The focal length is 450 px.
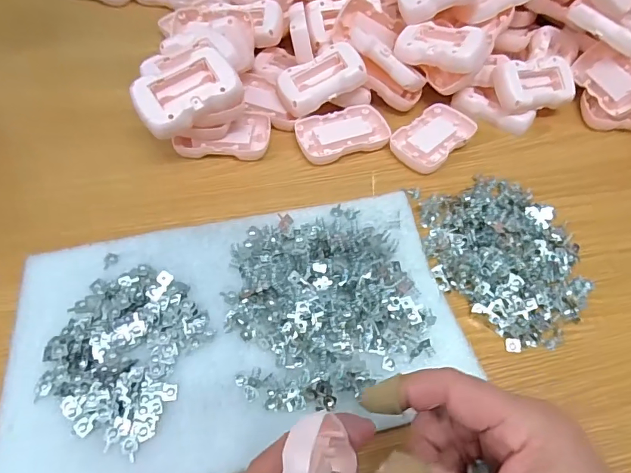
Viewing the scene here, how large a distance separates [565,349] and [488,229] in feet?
0.352

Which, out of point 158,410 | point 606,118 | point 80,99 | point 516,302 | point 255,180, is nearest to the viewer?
point 158,410

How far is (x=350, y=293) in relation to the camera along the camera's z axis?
0.329 m

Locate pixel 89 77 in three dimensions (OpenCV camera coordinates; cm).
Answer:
(-25.8, -18.2, 53.2)

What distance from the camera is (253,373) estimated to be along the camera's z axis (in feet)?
0.989

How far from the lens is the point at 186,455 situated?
0.906 ft

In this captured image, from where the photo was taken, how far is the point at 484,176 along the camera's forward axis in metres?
0.422

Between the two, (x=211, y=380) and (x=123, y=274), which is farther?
(x=123, y=274)

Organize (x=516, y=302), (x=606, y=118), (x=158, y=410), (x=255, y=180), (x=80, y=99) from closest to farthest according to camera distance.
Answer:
1. (x=158, y=410)
2. (x=516, y=302)
3. (x=255, y=180)
4. (x=606, y=118)
5. (x=80, y=99)

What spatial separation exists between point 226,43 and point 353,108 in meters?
0.136

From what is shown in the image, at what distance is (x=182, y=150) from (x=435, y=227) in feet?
0.791

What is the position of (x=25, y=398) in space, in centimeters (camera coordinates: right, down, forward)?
(-18.1, 10.2, 29.4)

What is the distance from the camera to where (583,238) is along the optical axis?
0.400m

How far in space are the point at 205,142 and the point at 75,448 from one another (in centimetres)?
26.1

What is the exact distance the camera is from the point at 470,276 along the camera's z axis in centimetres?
35.0

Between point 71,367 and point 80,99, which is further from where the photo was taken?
point 80,99

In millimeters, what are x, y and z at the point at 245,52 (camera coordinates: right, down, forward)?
(-70, -186, 459)

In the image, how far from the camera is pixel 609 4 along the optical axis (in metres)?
0.446

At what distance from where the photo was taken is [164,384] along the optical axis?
300mm

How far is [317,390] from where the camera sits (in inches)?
11.53

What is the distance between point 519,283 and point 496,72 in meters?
0.235

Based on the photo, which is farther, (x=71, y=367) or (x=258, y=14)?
(x=258, y=14)

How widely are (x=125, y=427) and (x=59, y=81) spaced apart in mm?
414
